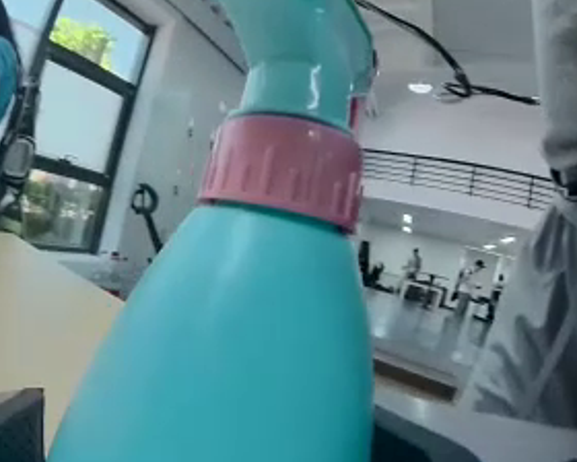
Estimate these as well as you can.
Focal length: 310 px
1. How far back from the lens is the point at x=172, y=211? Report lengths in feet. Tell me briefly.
7.2 feet or so.
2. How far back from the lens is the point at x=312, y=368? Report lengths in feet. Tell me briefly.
0.3 feet or so.
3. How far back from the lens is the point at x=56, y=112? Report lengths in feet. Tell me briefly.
5.9 feet or so.
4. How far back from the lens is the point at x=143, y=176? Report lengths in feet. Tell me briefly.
7.6 feet or so.
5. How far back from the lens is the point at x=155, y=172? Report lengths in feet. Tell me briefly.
7.2 feet or so.
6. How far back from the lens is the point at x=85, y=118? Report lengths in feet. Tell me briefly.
6.8 feet or so.
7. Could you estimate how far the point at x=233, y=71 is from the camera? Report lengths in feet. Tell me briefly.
10.8 feet or so.
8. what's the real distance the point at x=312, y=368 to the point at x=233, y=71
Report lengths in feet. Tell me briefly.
Around 12.3 feet, point to point.
